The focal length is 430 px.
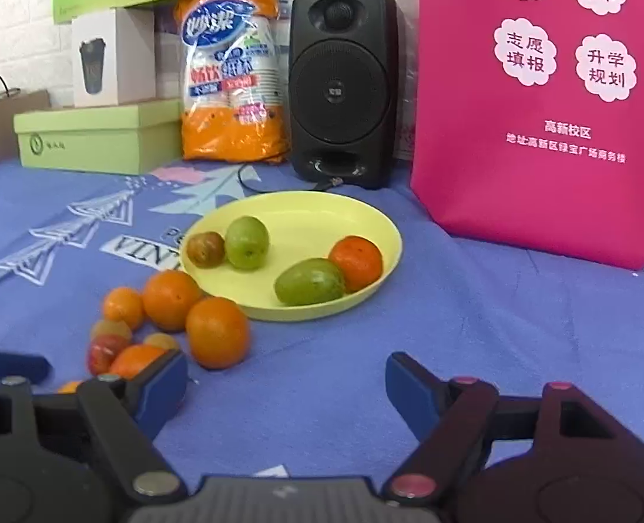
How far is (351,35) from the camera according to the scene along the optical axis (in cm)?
42.7

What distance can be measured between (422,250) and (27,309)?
33.3cm

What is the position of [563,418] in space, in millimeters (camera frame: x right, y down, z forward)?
(52, 33, 79)

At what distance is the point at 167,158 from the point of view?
1.878 feet

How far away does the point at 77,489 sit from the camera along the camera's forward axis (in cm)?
4.7

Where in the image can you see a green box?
[97, 136]

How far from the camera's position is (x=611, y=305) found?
309mm

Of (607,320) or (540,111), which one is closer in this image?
(607,320)

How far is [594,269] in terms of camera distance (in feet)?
1.169

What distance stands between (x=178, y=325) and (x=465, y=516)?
262 millimetres

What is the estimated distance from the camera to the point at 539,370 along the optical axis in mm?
251

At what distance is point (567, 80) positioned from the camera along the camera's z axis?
1.163 ft

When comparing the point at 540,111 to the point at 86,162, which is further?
the point at 86,162

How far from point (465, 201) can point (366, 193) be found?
0.431ft

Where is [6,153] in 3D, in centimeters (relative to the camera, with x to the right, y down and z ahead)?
(-58.5, -20.1, 64.1)

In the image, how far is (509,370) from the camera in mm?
254

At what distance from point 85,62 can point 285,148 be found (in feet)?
1.112

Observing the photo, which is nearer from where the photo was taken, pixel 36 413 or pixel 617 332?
pixel 36 413

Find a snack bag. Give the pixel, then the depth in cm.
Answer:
[234,80], 53.0 cm
